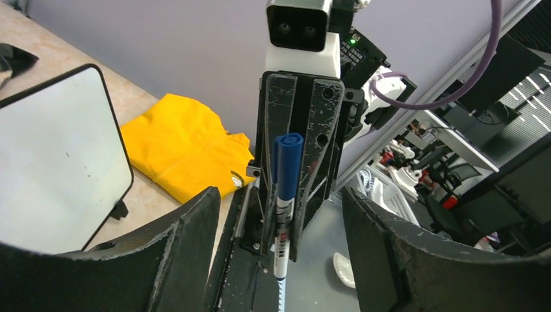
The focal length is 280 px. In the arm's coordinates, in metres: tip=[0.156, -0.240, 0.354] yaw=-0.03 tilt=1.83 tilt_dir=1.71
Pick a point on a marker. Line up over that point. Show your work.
Marker: at (290, 142)
Spot straight below the gripper: (280, 192)
Offset right in the picture ≈ -0.011 m (measured parallel to the ground, though from here the point appears right of the landing spot)
Offset up in the picture ≈ 0.004 m
Picture right, in the arm's axes = (cos(yaw), sin(yaw)) = (cos(-0.03), sin(-0.03)) = (1.000, -0.030)
Picture up, in the arm's axes = (-sin(yaw), cos(yaw)) = (0.030, 1.000)
Move = offset right × picture right + offset up × picture up = -0.011 × (1.000, -0.030) + 0.004 × (0.030, 1.000) = (-0.011, 0.004) m
Target = tip + move = (0.156, -0.240) + (-0.011, 0.004) = (0.145, -0.236) m
Length of the move = √((-0.011)² + 0.004²) = 0.012 m
Already lined up (within 0.02 m)? 0.012 < 0.02, so yes
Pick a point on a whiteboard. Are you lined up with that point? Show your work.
Whiteboard: at (65, 172)
Spot straight below the gripper: (280, 192)
Offset right in the picture ≈ -0.165 m
Offset up in the picture ≈ 0.154 m
Picture right, in the arm's axes = (cos(yaw), sin(yaw)) = (cos(-0.03), sin(-0.03)) = (1.000, -0.030)
Picture up, in the arm's axes = (-sin(yaw), cos(yaw)) = (0.030, 1.000)
Move = offset right × picture right + offset up × picture up = -0.165 × (1.000, -0.030) + 0.154 × (0.030, 1.000) = (-0.160, 0.159) m
Target = tip + move = (0.156, -0.240) + (-0.160, 0.159) = (-0.004, -0.081) m
Length of the move = √((-0.160)² + 0.159²) = 0.226 m
Lined up (within 0.02 m)? 0.226 ≥ 0.02, so no
